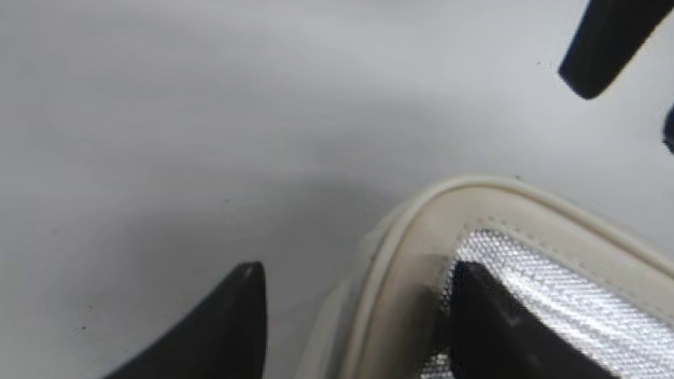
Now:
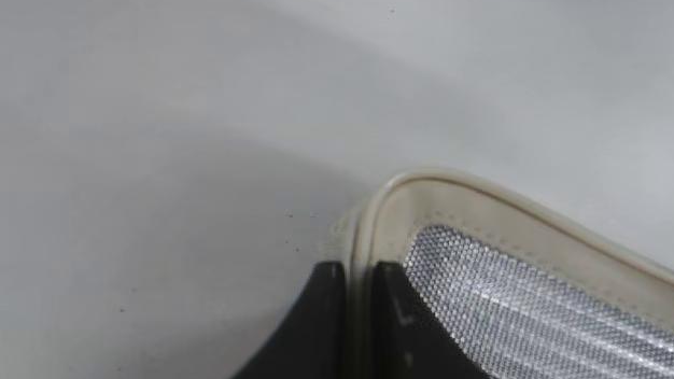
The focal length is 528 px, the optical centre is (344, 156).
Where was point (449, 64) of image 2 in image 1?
[345, 24]
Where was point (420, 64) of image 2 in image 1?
[317, 31]
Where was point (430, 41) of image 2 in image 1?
[321, 7]
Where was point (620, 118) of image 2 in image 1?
[518, 33]
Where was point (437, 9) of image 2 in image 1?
out of view
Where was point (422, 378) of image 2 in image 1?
on the gripper
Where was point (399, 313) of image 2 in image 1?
on the gripper
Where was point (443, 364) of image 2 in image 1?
on the gripper
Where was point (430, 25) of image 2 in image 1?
out of view
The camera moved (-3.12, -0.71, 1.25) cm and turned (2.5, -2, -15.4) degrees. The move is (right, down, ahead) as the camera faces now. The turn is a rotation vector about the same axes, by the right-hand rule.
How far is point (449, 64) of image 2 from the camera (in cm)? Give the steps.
Same point in image 1: (345, 24)
Lens distortion: small
With the camera's turn undone = (345, 24) rotated by (-2.5, 2, 15.4) degrees = (395, 55)
Disparity in x = 395 - 449 = -54 px
Pixels from centre = 395 - 344 = 51 px
Depth = (focal length × move right - pixels from centre × move ahead) / disparity = (528 × (-3.12) - 51 × 1.25) / (-54) = (-1647.36 - 63.75) / (-54) = -1711.11 / (-54) = 31.7 cm
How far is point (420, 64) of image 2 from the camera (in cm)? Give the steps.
Same point in image 1: (317, 31)
Lens distortion: small
With the camera's turn undone = (317, 31) rotated by (-2.5, 2, 15.4) degrees = (366, 55)
Disparity in x = 366 - 420 = -54 px
Pixels from centre = 366 - 344 = 22 px
Depth = (focal length × move right - pixels from centre × move ahead) / disparity = (528 × (-3.12) - 22 × 1.25) / (-54) = (-1647.36 - 27.5) / (-54) = -1674.86 / (-54) = 31.0 cm
